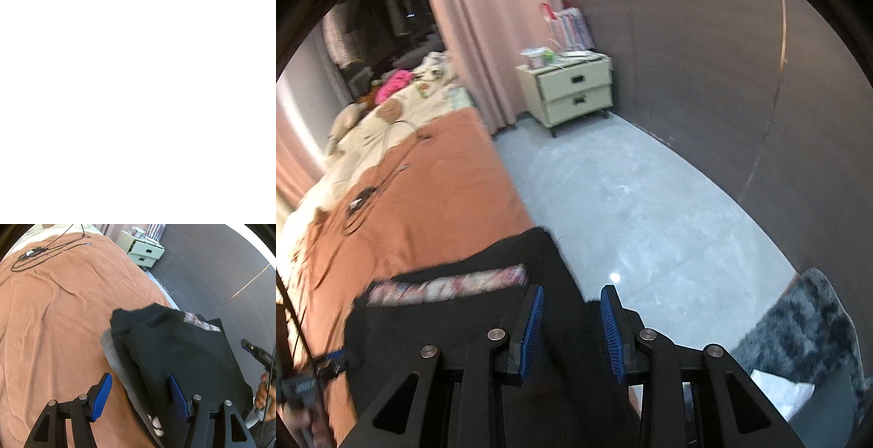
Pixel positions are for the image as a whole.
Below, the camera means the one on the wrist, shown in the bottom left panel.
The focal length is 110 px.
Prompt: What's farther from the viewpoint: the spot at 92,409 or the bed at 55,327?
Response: The bed at 55,327.

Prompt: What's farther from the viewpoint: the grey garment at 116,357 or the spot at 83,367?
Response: The spot at 83,367.

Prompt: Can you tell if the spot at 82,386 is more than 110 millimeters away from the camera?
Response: Yes.

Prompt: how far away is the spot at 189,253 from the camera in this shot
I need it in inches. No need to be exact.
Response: Roughly 31 inches.

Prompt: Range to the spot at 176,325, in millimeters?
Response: Roughly 150 millimeters.

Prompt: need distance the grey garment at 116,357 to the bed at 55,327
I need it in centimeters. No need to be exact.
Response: Roughly 14 centimeters.

